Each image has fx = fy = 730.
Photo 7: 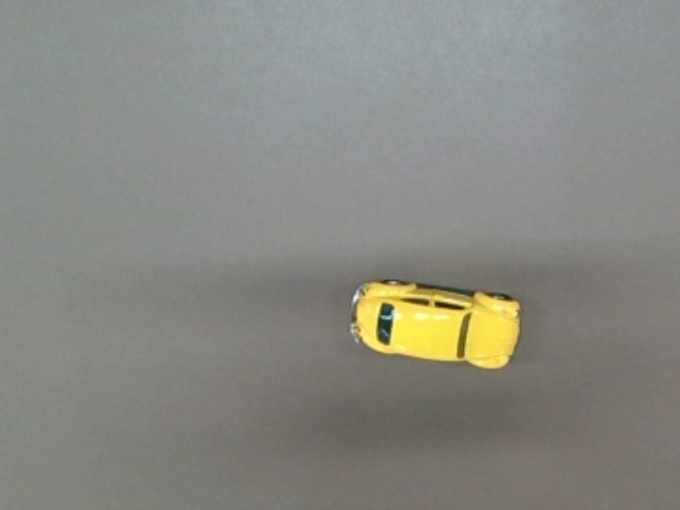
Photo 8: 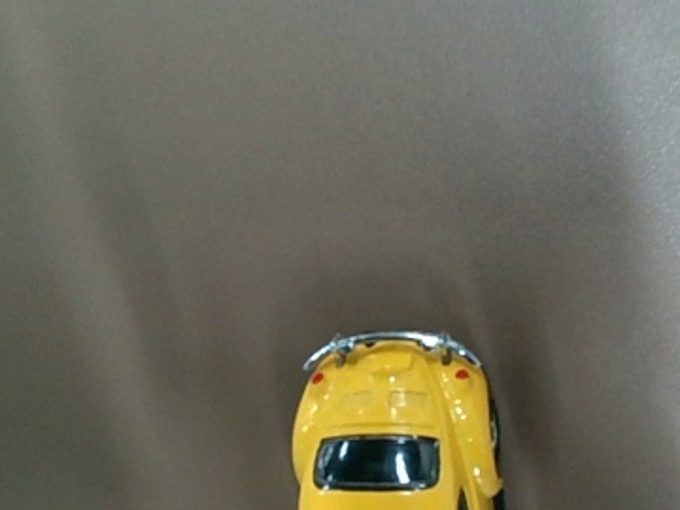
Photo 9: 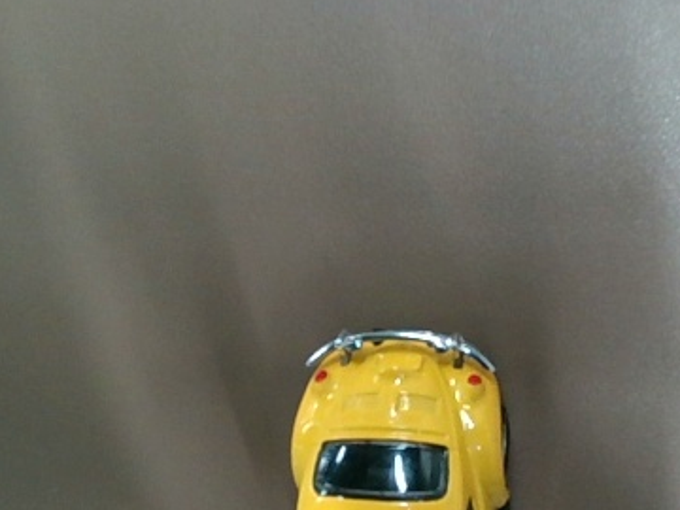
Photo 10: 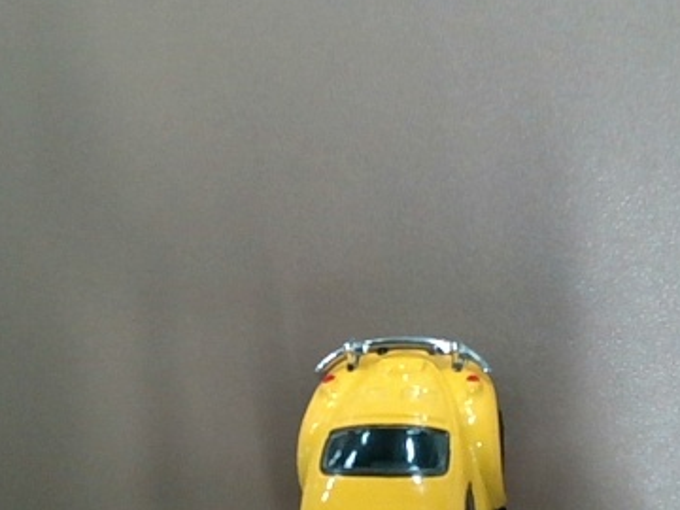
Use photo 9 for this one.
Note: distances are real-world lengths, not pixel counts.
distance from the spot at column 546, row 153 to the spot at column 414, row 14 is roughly 40 mm
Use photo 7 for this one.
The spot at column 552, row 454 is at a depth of 493 mm.
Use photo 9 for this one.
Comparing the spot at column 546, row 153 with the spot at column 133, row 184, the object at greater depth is the spot at column 133, row 184.
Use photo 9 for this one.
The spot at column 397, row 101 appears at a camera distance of 161 mm.
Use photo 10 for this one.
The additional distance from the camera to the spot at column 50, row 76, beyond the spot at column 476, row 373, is 55 mm.
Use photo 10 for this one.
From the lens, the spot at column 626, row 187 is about 166 mm away.
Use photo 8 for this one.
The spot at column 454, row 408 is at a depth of 151 mm.
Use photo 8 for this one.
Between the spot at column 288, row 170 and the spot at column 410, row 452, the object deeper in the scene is the spot at column 288, row 170.
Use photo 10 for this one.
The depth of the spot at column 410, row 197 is 178 mm.
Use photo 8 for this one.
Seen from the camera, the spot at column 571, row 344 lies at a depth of 161 mm.
